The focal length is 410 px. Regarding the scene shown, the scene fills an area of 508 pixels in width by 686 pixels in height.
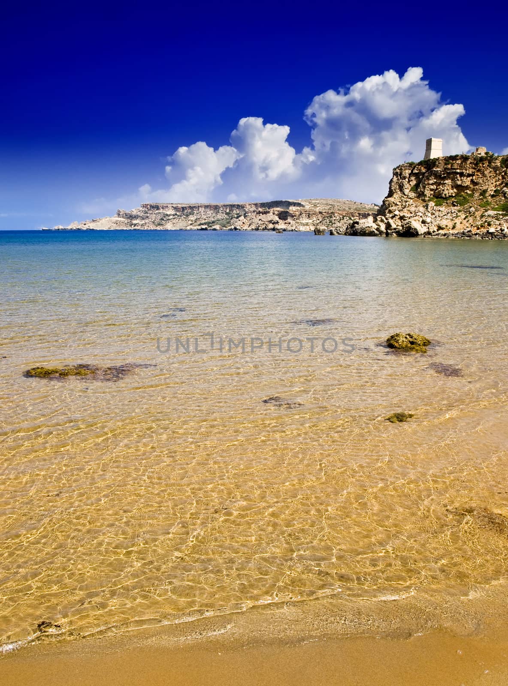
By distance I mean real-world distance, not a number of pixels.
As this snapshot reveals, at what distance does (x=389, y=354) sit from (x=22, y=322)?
1111 cm

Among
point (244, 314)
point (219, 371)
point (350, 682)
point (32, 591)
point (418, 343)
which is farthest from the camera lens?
point (244, 314)

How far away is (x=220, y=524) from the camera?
4.35m

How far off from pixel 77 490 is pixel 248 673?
2.99 metres

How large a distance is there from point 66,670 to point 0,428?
4.53 m

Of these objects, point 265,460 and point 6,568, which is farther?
point 265,460

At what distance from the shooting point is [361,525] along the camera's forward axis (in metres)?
4.30

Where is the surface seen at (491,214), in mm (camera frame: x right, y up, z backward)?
(45911, 24842, -79125)

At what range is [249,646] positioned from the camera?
2990 mm

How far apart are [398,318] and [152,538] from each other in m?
12.3

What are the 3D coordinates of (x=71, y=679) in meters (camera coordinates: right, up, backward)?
(-1.22, -2.26, -2.74)

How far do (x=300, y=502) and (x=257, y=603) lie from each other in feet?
4.73

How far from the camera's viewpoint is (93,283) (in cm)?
2205

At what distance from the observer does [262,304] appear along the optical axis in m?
16.8

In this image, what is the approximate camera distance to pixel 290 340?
11.5 meters

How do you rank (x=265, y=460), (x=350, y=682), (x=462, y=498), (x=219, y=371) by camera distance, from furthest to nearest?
1. (x=219, y=371)
2. (x=265, y=460)
3. (x=462, y=498)
4. (x=350, y=682)

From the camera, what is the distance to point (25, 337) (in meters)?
11.5

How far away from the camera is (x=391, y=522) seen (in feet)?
14.3

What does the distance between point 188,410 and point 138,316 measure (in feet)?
25.7

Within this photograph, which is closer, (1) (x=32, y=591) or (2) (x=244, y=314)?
(1) (x=32, y=591)

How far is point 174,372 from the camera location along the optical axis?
352 inches

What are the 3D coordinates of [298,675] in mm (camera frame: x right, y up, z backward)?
(300, -2254, -2770)

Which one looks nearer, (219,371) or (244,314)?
(219,371)
